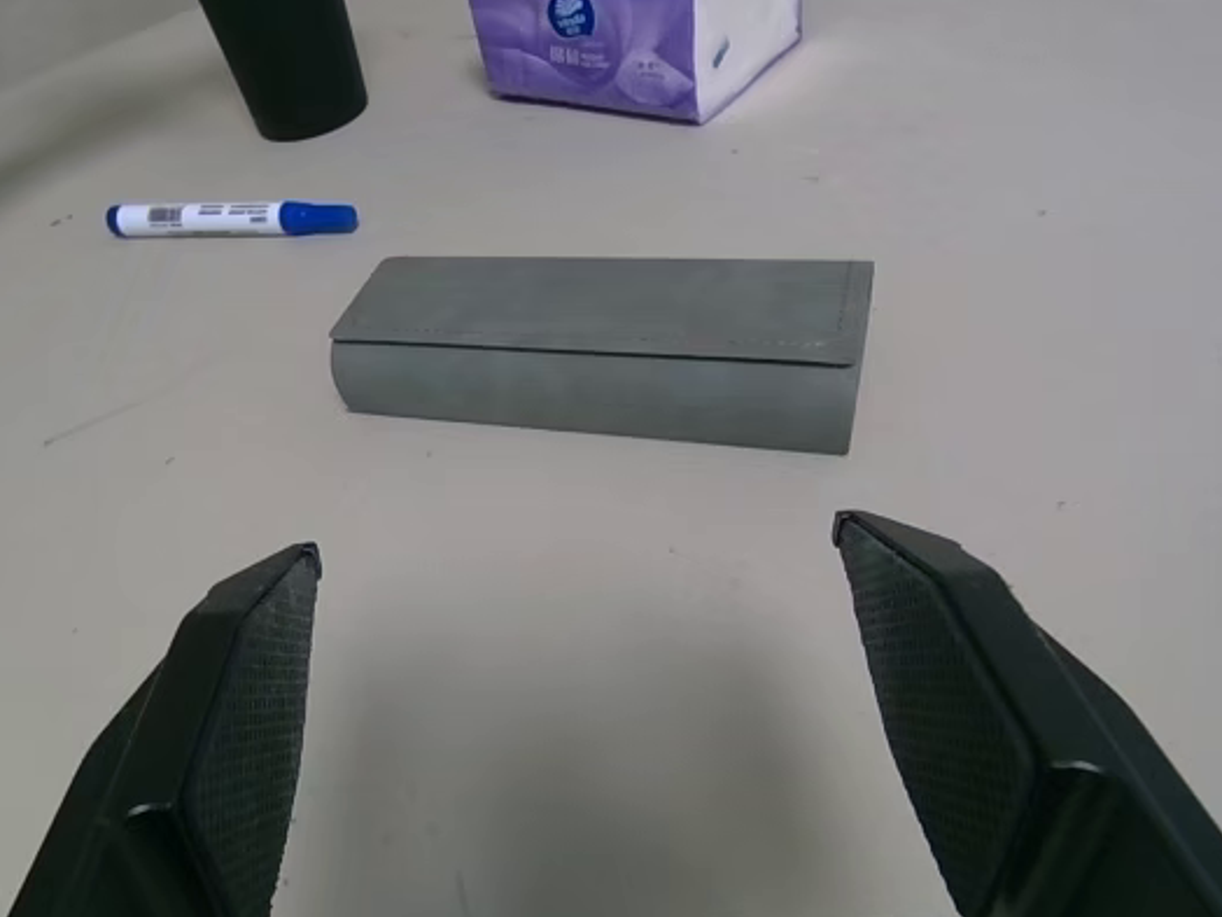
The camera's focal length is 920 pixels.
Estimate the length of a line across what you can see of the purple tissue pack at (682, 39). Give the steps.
Actual span ≈ 14.4 cm
Edge pixels: (479, 39), (796, 39)
Span in pixels = 796 − 479 = 317 px
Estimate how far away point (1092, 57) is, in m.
0.36
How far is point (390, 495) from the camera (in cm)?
26.7
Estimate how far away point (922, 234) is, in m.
0.30
